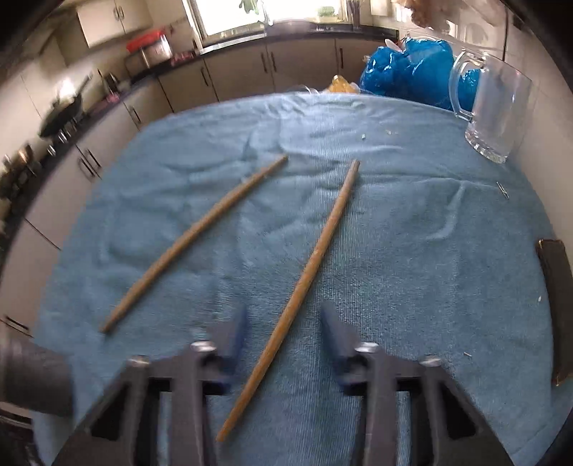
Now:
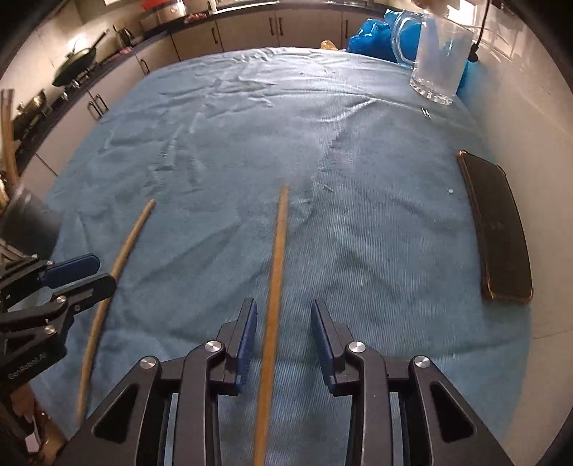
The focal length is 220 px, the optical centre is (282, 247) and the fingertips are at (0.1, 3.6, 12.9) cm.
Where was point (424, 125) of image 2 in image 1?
[508, 211]
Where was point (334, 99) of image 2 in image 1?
[430, 192]
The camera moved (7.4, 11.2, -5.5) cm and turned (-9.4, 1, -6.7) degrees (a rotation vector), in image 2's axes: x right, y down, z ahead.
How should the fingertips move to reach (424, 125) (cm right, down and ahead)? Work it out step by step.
In image 1: (508, 211)
Lens distortion: too large to triangulate
Depth ≈ 18.9 cm
Right of the camera ≈ 16.7 cm
Down from the camera ≈ -14.3 cm
From the fingertips = (right, down, depth) − fingertips = (16.7, -14.3, 18.9) − (0.1, 3.6, 12.9) = (16.6, -17.9, 6.0) cm
Is that point where the fingertips would close? no
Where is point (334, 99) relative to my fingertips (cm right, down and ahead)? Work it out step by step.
In image 1: (430, 192)
Lens distortion: too large to triangulate
Depth ≈ 21.0 cm
Right of the camera ≈ 6.1 cm
Down from the camera ≈ -17.3 cm
From the fingertips = (right, down, depth) − fingertips = (6.1, -17.3, 21.0) − (0.1, 3.6, 12.9) = (6.0, -20.9, 8.1) cm
Is that point where the fingertips would close? no
